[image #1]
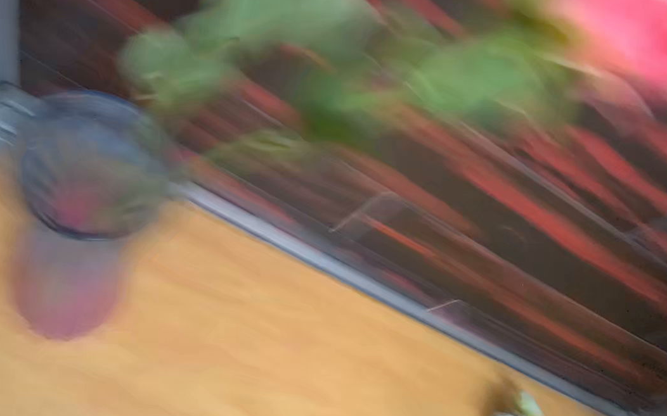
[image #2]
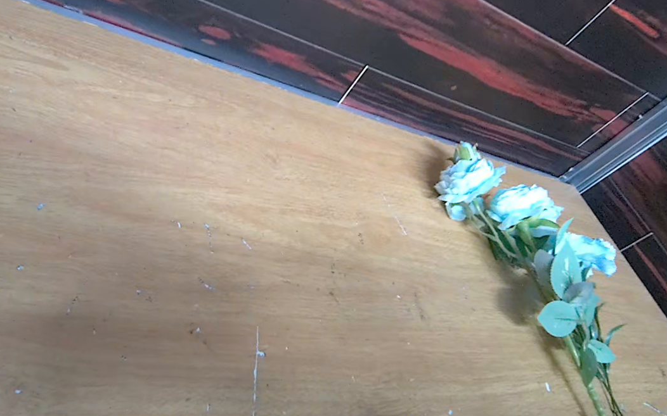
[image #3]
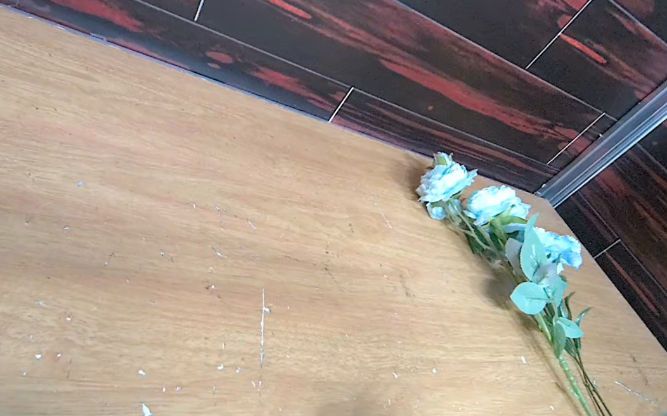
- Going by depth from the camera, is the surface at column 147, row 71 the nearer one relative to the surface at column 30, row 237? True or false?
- False
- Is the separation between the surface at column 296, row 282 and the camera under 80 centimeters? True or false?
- True
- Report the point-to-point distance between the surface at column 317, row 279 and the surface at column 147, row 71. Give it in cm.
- I'd say 27 centimeters.
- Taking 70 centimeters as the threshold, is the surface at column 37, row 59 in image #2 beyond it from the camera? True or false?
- False
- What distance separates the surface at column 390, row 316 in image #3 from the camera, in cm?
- Approximately 39 centimeters.
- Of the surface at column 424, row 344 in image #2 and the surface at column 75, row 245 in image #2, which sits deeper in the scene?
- The surface at column 424, row 344 in image #2 is more distant.
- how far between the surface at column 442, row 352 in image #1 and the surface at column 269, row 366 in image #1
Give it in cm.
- Close to 30 centimeters.
